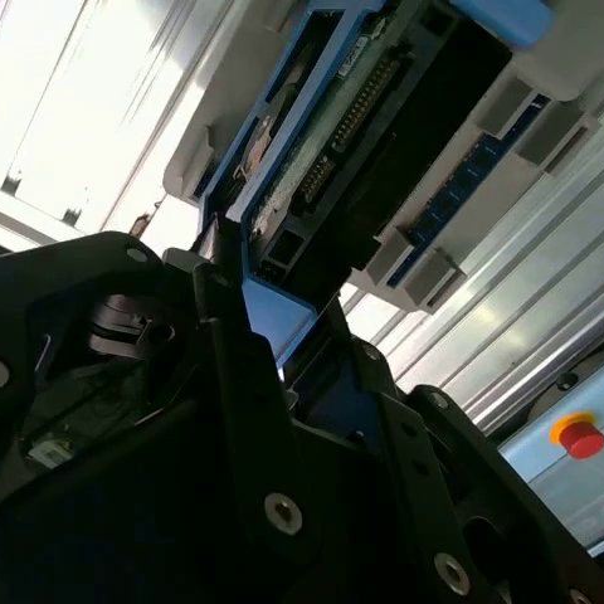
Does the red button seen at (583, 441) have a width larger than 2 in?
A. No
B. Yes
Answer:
A
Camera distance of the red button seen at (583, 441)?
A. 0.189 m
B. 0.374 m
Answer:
B
